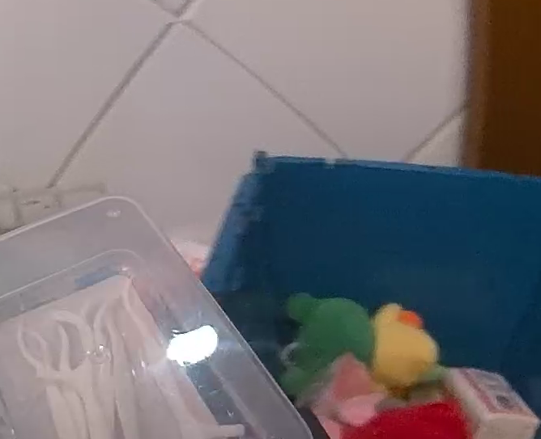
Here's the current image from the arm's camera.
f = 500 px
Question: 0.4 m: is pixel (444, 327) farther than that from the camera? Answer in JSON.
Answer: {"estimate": true}

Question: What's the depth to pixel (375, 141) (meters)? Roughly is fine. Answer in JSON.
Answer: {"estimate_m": 0.81}

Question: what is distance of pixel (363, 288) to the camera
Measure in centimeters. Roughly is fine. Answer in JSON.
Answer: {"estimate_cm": 64}

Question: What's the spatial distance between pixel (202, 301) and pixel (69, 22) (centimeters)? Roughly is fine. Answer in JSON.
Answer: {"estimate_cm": 71}

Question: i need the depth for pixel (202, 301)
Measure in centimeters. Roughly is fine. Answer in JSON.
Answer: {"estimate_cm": 12}

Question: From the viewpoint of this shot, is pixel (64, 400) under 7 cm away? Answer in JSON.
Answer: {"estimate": false}

